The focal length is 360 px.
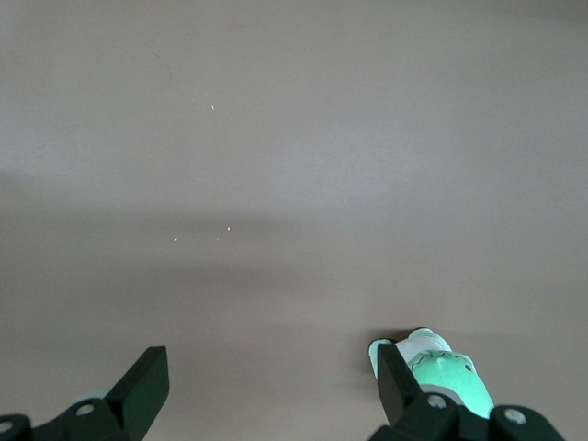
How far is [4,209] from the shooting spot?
0.531 meters

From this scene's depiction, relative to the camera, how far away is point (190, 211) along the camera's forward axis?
53.2 centimetres

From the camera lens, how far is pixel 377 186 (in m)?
0.528

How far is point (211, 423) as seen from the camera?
56.2 cm

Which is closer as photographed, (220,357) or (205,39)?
(205,39)

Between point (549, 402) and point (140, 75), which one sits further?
point (549, 402)

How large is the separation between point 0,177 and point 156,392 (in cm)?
56.2

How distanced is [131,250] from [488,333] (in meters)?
0.563

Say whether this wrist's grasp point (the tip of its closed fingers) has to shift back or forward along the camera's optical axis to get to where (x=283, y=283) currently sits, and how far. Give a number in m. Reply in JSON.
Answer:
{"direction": "forward", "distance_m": 0.378}

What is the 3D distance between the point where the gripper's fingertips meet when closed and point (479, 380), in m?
0.333

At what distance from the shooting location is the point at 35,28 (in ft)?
1.666

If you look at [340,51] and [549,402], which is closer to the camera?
[340,51]

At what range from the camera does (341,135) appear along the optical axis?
52.2cm

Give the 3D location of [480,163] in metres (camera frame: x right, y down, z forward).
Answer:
(0.274, -0.086, 0.525)

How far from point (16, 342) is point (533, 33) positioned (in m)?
0.906

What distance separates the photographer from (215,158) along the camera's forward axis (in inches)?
20.66

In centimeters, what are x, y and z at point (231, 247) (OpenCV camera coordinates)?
(-9.8, 3.9, 53.7)

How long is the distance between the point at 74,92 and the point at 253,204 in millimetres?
308

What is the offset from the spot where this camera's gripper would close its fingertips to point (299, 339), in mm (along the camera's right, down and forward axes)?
(17, 122, 385)

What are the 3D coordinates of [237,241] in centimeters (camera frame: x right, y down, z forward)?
(-8.8, 2.9, 53.6)

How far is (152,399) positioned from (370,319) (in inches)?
17.81

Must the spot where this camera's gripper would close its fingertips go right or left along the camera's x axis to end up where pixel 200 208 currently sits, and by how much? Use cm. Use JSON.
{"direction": "left", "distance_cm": 13.2}

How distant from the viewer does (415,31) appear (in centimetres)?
50.8

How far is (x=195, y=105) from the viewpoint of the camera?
1.699 ft

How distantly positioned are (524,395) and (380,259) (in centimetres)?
31.9
